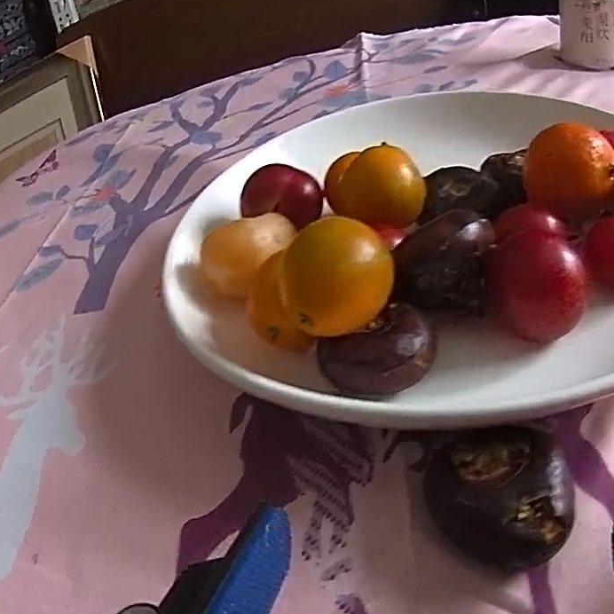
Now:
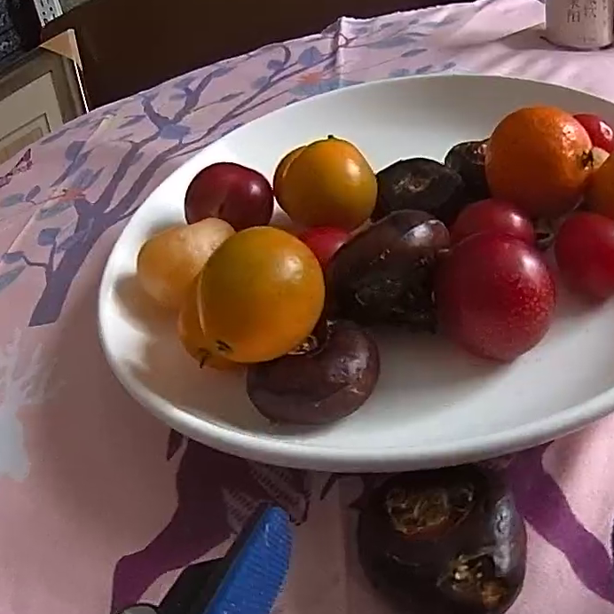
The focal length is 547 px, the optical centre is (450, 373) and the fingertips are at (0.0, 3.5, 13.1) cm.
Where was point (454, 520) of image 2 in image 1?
[514, 469]
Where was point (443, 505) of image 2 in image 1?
[503, 457]
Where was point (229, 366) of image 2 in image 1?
[297, 344]
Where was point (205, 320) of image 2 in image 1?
[287, 297]
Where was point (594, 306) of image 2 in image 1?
out of view
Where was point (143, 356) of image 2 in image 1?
[211, 334]
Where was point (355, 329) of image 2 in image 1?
[415, 311]
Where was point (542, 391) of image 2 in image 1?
[579, 367]
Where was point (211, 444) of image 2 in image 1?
[293, 406]
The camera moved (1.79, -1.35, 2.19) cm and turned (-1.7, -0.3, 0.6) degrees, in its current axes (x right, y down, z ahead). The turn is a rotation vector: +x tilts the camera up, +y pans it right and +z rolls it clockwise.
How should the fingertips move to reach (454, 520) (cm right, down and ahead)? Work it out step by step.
Same point in image 1: (514, 469)
Lens distortion: small
With the camera's turn undone = (514, 469) rotated by (1.7, 0.3, -0.6) degrees = (518, 452)
Disparity in y = 452 - 520 = -68 px
Pixels from centre = 452 - 373 = 79 px
Depth = (focal length · move down - pixels from centre · move ahead) / disparity = (547 · (-1.35) - 79 · 2.19) / (-68) = (-738.45 - 173.01) / (-68) = -911.46 / (-68) = 13.4 cm
Right of the camera = (x - centre x) · depth / focal length = (454 - 450) · 13.4 / 547 = 0.1 cm
Down from the camera = (y - centre y) · depth / focal length = (520 - 373) · 13.4 / 547 = 3.6 cm
Offset = (right, down, depth) - fingertips = (0.1, 3.6, 13.4) - (0.0, 3.5, 13.1) = (0.1, 0.1, 0.3) cm
Between the fingers? yes
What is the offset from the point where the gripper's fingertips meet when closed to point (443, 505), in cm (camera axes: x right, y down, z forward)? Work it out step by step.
Same point in image 1: (503, 457)
Lens distortion: small
With the camera's turn undone = (503, 457) rotated by (1.7, 0.3, -0.6) degrees = (506, 440)
Disparity in y = 440 - 505 = -65 px
Pixels from centre = 440 - 373 = 67 px
Depth = (focal length · move down - pixels from centre · move ahead) / disparity = (547 · (-1.35) - 67 · 2.19) / (-65) = (-738.45 - 146.73) / (-65) = -885.18 / (-65) = 13.6 cm
Right of the camera = (x - centre x) · depth / focal length = (443 - 450) · 13.6 / 547 = -0.2 cm
Down from the camera = (y - centre y) · depth / focal length = (505 - 373) · 13.6 / 547 = 3.3 cm
Offset = (right, down, depth) - fingertips = (-0.2, 3.3, 13.6) - (0.0, 3.5, 13.1) = (-0.2, -0.2, 0.5) cm
Between the fingers? maybe
